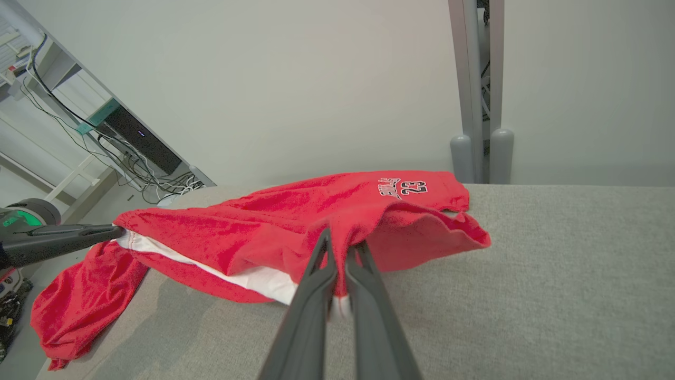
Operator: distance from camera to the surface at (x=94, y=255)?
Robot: 382 mm
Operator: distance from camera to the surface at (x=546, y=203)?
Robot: 230 mm
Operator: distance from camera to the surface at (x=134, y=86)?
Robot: 617 mm
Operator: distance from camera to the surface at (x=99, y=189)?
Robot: 1716 mm
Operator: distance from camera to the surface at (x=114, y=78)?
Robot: 621 mm
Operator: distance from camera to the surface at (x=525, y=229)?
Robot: 219 mm
